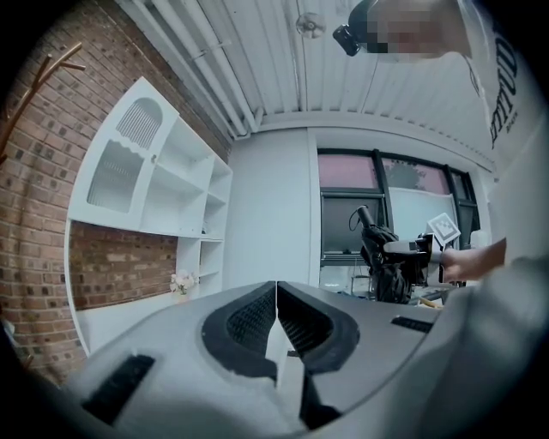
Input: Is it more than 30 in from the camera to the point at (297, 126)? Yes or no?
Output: Yes
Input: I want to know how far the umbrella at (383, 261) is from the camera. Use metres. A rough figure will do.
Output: About 0.25 m
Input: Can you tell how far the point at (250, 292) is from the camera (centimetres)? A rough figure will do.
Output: About 9 cm
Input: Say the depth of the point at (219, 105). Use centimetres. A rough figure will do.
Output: About 101 cm
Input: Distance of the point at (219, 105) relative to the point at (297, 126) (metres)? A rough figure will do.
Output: About 0.96 m
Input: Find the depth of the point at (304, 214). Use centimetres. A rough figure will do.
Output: About 129 cm
